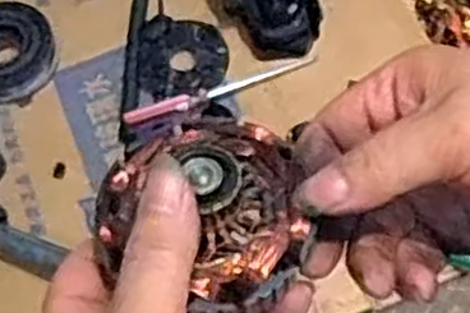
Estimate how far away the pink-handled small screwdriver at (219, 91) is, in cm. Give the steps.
Opposite edges: (122, 119), (315, 59)
True span across the view ≈ 19.9 cm
Apparent span = sqrt((315 - 122)^2 + (119 - 59)^2) = 202 px
Focal length ≈ 880 px
Distance = focal length * true span / apparent span = 880 * 19.9 / 202 = 86.7 cm
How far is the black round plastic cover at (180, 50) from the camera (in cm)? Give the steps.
Opposite edges: (137, 57), (229, 57)
True span across the view ≈ 9.4 cm
Apparent span = 229 - 137 = 92 px
Distance = focal length * true span / apparent span = 880 * 9.4 / 92 = 89.9 cm
